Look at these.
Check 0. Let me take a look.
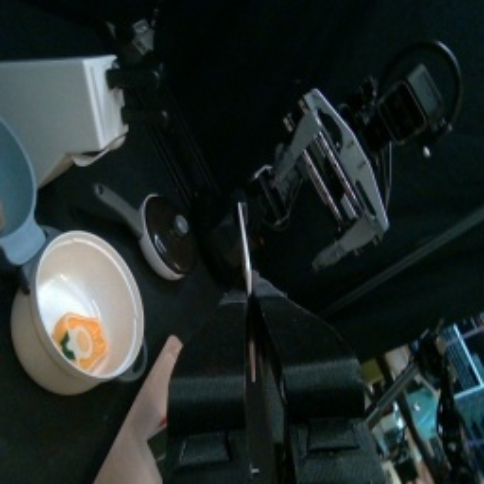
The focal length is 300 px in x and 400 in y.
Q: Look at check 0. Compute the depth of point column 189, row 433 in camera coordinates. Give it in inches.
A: 2.7 inches
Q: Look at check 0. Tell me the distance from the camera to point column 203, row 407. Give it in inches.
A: 2.7 inches
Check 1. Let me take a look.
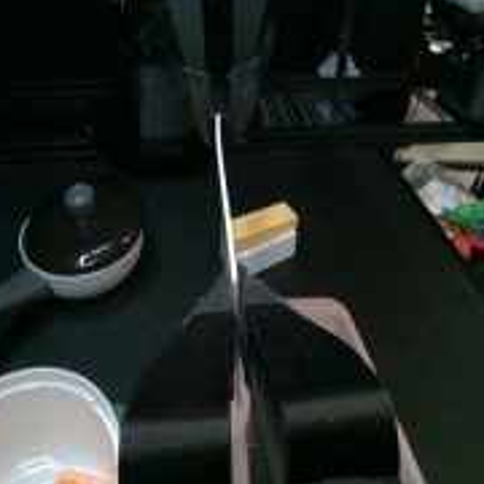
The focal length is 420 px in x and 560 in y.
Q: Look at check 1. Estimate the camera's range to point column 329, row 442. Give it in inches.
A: 2.9 inches
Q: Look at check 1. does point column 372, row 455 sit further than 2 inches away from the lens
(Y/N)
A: Y
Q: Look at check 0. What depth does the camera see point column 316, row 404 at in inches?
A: 2.8 inches
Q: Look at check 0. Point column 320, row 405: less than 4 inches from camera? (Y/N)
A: Y
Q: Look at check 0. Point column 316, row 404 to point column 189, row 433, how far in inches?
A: 1.2 inches
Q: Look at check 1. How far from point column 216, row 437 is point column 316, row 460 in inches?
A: 0.7 inches
